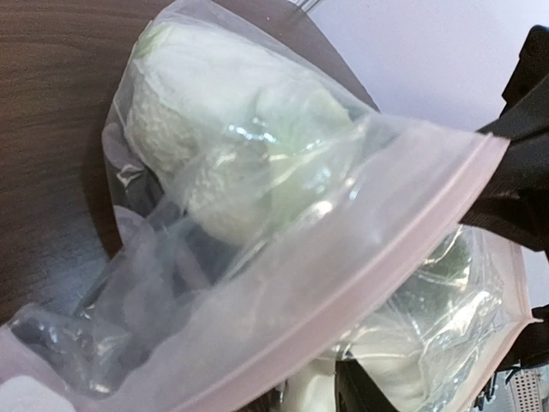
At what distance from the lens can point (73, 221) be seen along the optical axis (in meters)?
0.096

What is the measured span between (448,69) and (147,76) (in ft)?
1.879

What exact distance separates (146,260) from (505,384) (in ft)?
2.658

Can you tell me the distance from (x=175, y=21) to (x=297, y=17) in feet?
1.530

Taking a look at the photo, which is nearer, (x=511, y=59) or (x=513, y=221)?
(x=513, y=221)

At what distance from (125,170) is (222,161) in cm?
6.3

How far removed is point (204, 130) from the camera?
84 mm

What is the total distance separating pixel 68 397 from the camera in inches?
2.60

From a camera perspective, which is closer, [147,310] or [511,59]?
[147,310]

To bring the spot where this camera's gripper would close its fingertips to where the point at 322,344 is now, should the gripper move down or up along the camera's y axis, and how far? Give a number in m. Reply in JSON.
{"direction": "up", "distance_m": 0.028}

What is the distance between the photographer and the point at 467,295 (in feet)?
0.420

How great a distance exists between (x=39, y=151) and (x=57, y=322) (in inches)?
2.88

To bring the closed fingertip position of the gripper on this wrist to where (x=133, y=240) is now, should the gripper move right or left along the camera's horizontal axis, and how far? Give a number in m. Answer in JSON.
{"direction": "left", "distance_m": 0.062}

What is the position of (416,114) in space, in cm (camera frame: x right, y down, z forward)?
(27.3, -20.3, 51.8)

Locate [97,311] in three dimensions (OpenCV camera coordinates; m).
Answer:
(-0.069, 0.036, 0.089)

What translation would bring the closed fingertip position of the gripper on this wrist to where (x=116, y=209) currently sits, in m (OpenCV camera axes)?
(-0.072, -0.055, 0.017)

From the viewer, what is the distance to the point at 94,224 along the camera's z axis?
0.337 feet

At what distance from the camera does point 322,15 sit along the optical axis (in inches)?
22.42

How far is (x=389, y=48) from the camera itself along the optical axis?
50.9 cm

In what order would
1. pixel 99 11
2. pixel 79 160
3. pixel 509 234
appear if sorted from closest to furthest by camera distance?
pixel 509 234, pixel 79 160, pixel 99 11

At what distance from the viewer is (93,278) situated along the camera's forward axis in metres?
0.094

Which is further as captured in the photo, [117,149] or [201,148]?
[117,149]

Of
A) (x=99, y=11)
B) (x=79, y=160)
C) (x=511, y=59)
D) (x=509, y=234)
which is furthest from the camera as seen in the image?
(x=511, y=59)

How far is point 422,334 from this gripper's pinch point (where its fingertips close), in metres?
0.072

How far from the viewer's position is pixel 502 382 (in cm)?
45.3

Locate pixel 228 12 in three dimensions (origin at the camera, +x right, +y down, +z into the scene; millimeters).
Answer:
(-61, -233, 274)

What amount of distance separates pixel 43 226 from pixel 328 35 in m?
0.675
